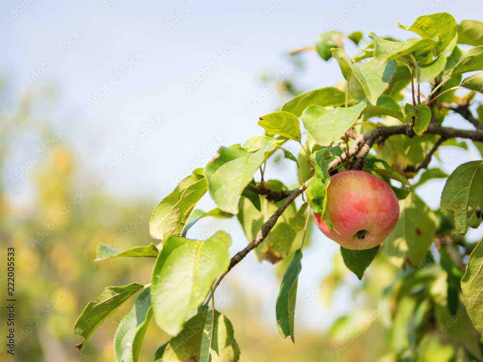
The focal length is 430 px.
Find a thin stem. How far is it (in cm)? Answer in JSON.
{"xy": [305, 226], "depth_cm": 36.9}
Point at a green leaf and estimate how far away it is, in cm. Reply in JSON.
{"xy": [185, 276], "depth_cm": 26.1}
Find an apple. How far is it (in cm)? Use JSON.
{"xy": [359, 210], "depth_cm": 32.5}
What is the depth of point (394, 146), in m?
0.45
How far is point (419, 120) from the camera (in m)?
0.32
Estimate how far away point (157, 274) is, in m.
0.26
